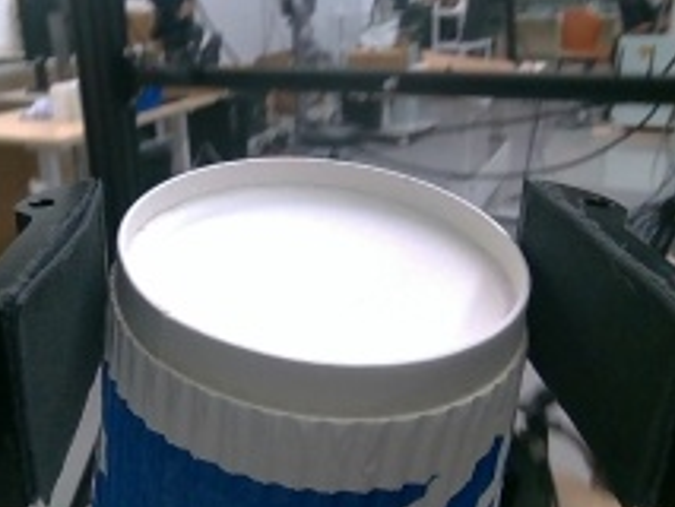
closer: the spot at pixel (248, 80) or the spot at pixel (451, 52)	The spot at pixel (248, 80)
the spot at pixel (217, 353) depth estimate	7.3 cm
the spot at pixel (39, 385) camera depth	7.3 cm
depth at the spot at pixel (559, 251)	9.7 cm
distance from camera to the spot at pixel (280, 413)	7.2 cm
